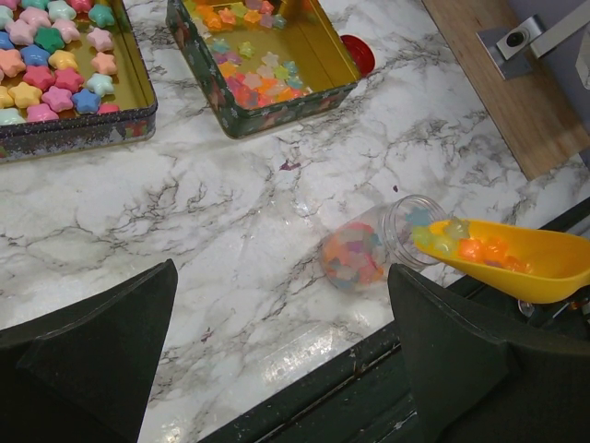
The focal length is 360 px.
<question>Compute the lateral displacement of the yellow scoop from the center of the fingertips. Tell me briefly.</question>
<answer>Maybe 0.201 m to the right.</answer>
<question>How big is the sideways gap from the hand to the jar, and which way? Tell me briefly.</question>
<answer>Just about 0.062 m to the right.</answer>
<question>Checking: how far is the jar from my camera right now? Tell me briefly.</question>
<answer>About 0.339 m from the camera.</answer>
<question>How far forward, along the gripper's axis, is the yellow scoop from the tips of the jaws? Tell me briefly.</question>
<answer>Approx. 0.073 m.</answer>
